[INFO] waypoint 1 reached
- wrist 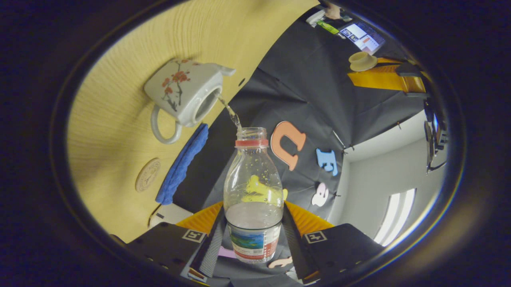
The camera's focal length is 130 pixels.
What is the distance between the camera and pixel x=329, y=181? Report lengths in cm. Roughly 112.2 cm
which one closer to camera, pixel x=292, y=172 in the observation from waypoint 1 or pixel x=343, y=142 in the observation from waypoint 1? Pixel x=292, y=172 in the observation from waypoint 1
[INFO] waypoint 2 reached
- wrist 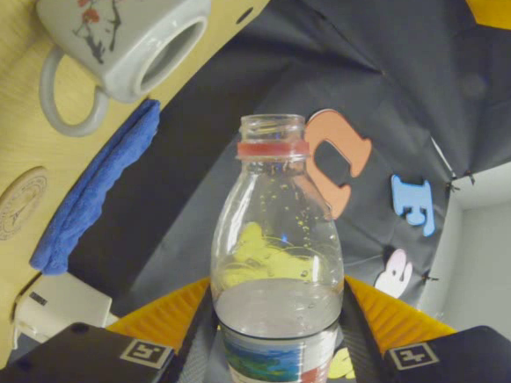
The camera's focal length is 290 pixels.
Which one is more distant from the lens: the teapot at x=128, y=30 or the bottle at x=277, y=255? The bottle
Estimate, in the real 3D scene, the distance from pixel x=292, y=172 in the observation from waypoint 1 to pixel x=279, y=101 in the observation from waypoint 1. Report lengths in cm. Roughly 62.6 cm
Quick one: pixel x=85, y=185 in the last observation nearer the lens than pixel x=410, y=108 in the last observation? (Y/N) Y
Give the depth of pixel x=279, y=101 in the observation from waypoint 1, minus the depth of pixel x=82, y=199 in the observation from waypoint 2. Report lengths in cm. 60.8 cm
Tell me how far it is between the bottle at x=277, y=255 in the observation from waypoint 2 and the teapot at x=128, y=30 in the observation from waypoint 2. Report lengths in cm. Roughly 10.9 cm
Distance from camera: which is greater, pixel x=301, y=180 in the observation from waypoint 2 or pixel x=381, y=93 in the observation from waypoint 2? Pixel x=381, y=93 in the observation from waypoint 2
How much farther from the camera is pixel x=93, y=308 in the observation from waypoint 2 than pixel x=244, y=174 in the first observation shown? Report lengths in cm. 34.6 cm
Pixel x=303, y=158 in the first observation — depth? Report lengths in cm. Roughly 96.8 cm
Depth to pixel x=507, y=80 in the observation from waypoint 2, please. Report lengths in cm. Roughly 85.8 cm
